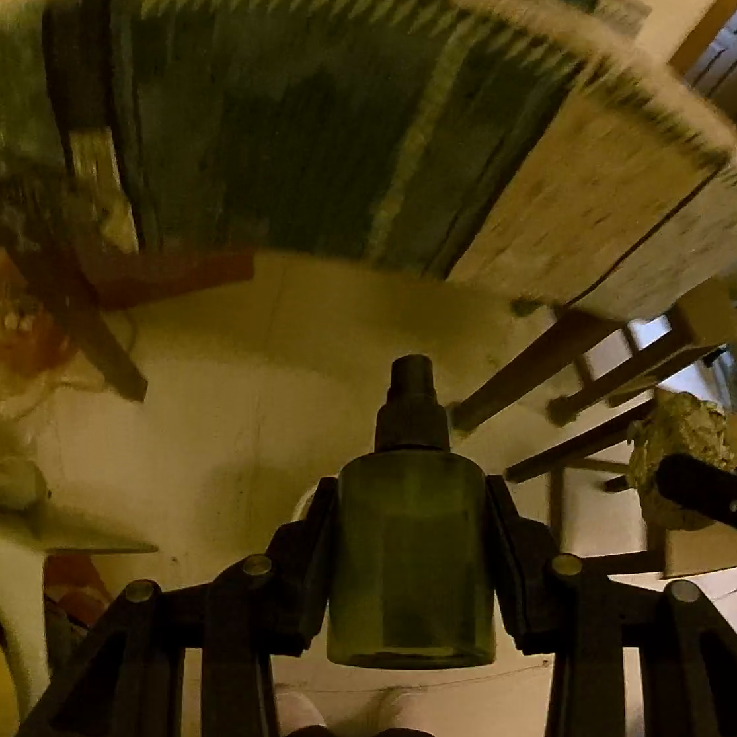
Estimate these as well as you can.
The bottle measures 3.6 cm across.
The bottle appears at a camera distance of 8.2 cm.
